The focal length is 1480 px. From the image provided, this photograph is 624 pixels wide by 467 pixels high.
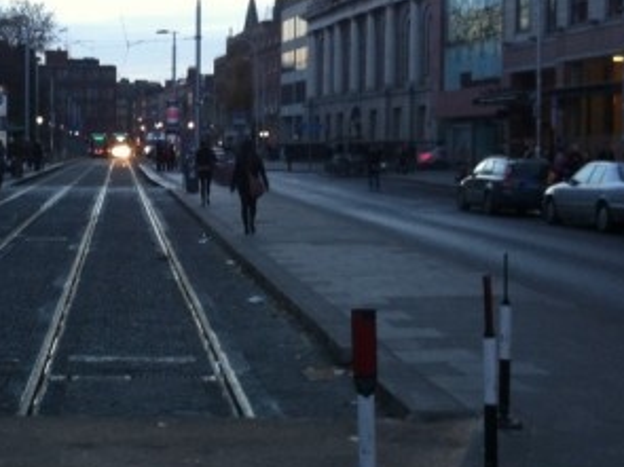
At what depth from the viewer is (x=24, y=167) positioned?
78.5 metres

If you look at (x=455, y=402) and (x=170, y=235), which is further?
(x=170, y=235)

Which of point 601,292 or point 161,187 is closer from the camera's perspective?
point 601,292

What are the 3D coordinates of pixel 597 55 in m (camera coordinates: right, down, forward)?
(9.84, -6.18, 52.50)

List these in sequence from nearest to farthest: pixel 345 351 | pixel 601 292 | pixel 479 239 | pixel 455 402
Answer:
pixel 455 402 < pixel 345 351 < pixel 601 292 < pixel 479 239

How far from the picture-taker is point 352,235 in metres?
27.1

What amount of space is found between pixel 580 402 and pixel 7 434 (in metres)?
3.81

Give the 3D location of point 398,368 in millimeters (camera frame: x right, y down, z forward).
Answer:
(633, 999, 11168)

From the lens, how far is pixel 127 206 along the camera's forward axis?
4169 cm

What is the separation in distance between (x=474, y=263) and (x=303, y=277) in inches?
155

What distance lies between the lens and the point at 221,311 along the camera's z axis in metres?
16.0

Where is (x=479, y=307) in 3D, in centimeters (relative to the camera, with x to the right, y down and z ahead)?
(170, 76, 1559)

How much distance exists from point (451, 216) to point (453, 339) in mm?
23815

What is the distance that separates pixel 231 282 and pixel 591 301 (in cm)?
486

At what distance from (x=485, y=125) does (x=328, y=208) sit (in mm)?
36040

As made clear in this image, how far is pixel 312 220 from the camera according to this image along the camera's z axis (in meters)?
31.7

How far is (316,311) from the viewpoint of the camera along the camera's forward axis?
14.7 meters

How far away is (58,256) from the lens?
23311mm

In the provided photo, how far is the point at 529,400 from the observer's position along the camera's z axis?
1012cm

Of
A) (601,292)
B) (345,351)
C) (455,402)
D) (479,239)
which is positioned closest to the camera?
(455,402)

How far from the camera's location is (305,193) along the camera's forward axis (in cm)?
5096

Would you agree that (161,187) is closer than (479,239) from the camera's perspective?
No

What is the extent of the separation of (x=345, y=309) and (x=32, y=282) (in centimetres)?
554
